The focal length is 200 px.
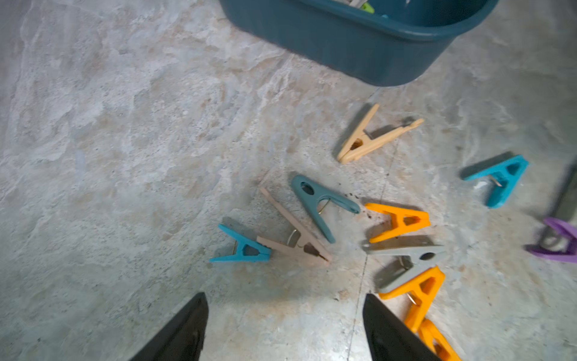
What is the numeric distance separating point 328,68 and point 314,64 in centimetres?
1.5

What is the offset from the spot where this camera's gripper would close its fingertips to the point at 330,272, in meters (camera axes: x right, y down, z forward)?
(0.036, 0.016, 0.065)

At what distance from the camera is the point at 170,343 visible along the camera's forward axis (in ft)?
0.210

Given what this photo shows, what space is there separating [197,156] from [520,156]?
27.1cm

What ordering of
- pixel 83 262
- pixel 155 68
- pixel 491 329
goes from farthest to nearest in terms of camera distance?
1. pixel 155 68
2. pixel 83 262
3. pixel 491 329

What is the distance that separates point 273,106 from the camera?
0.195 m

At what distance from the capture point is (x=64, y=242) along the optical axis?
0.181 m

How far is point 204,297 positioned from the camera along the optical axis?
0.091 metres

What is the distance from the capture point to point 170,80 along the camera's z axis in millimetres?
211

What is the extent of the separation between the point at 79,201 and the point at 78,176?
23 millimetres

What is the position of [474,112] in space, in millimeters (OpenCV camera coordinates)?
(169, -59, 179)

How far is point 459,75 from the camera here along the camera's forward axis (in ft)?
0.618

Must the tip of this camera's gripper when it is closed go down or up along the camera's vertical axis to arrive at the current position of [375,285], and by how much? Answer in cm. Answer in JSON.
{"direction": "down", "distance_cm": 2.4}

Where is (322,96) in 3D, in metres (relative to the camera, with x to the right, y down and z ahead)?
(0.036, -0.078, 0.194)

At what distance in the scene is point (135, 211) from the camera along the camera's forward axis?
182 millimetres

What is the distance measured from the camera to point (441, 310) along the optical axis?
149mm

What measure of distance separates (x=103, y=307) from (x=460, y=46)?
38.9 centimetres

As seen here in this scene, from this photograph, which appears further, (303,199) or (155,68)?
(155,68)

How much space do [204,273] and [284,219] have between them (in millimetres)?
78

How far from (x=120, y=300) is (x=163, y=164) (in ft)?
0.366

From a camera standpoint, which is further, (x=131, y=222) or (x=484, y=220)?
(x=131, y=222)

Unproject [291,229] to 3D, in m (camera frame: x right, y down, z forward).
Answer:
(0.005, 0.036, 0.169)

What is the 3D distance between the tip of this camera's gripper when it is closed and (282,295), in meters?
0.071

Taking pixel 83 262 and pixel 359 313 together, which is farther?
pixel 83 262

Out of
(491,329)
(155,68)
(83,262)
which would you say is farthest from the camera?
(155,68)

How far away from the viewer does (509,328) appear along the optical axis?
143 mm

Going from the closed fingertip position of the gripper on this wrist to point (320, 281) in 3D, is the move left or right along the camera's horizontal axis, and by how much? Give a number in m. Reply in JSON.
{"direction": "right", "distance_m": 0.028}
